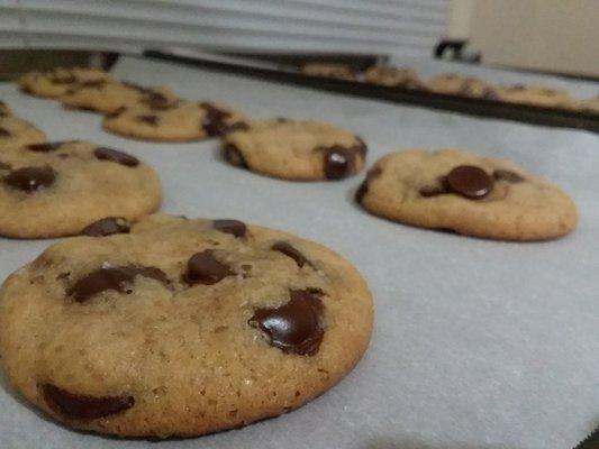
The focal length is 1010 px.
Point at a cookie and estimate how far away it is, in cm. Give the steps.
Pixel: (466, 196)
Opposite edges: (365, 181), (577, 214)
Span in the image = √((577 − 365)² + (214 − 181)²) = 215 px
True span ≈ 6.8 cm
Depth = focal length × true span / span in the image = 1010 × 6.8 / 215 = 31.9 cm
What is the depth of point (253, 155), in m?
0.367
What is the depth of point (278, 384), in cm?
22.2
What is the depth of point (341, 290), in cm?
25.1
